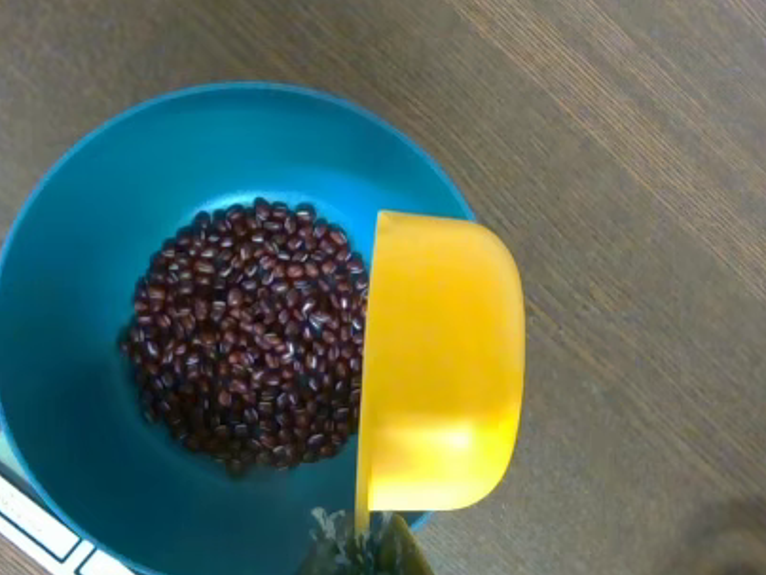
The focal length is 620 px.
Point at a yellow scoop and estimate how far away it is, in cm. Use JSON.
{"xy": [442, 378], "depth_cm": 9.3}
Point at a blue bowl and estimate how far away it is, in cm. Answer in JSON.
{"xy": [222, 145], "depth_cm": 23.2}
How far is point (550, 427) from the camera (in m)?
0.32
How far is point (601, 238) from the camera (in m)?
0.33
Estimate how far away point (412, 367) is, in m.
0.09
